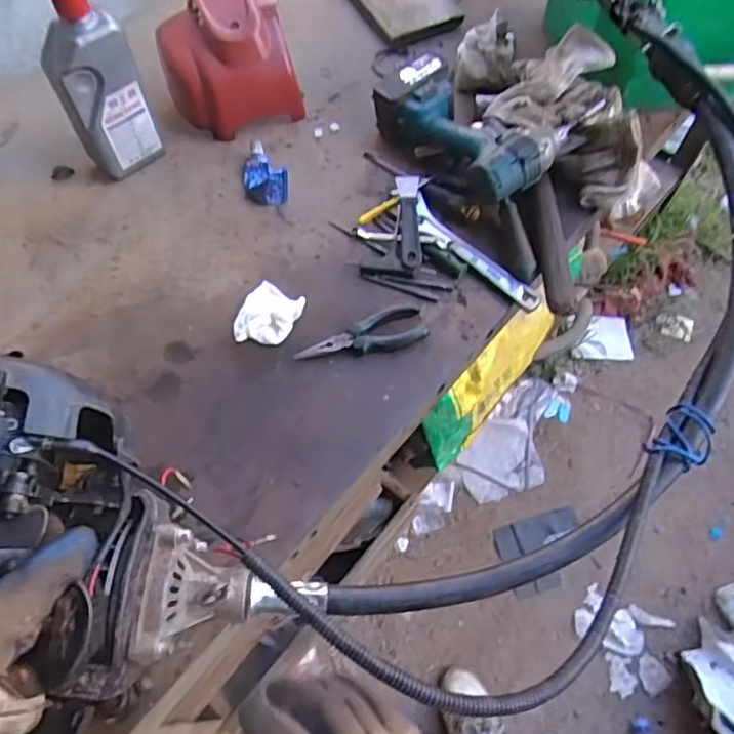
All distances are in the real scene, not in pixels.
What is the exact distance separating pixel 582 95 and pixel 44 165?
0.753 meters

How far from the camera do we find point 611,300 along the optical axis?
1.747 meters

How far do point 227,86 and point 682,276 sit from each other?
5.098ft

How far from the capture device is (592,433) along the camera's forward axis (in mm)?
1559

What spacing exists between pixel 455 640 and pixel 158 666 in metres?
0.936

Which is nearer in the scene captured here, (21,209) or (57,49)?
(57,49)

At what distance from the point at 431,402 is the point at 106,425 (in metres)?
0.409

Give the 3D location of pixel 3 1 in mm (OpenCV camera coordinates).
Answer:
(-724, -728, 1206)

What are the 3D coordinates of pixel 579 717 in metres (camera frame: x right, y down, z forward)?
(0.443, 0.729, 1.260)

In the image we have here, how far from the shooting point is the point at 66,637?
13.58 inches

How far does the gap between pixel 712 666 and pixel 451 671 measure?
1.710ft

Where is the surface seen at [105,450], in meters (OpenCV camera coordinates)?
(-0.164, 0.052, 0.378)

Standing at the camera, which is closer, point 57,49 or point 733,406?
point 57,49

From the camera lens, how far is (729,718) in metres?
1.159

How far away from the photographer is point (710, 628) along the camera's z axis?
130.3 centimetres

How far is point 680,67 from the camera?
61.6 cm

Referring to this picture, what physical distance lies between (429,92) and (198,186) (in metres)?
0.337

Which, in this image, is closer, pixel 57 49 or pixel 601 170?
pixel 57 49

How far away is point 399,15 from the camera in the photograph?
96.8 cm

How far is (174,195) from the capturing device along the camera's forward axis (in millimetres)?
819

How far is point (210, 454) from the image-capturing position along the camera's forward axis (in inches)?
25.65

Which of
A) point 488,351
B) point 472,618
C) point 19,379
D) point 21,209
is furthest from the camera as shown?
point 472,618

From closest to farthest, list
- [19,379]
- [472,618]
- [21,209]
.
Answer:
[19,379]
[21,209]
[472,618]
